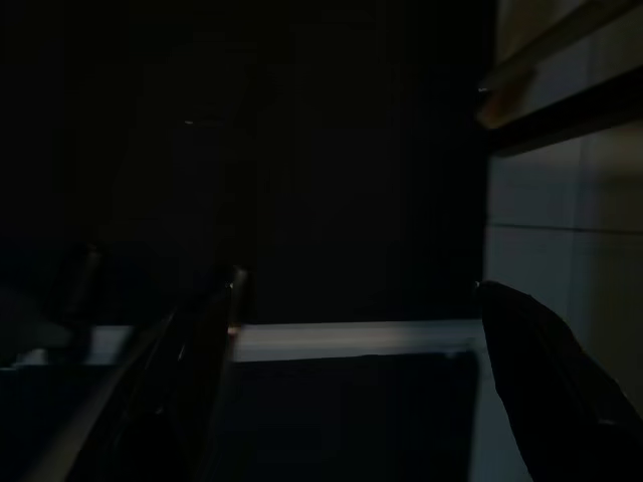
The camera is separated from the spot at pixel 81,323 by 604 millimetres.
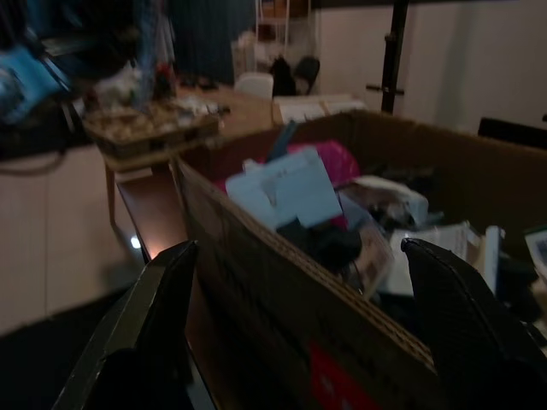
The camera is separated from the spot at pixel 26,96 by 243 millimetres.
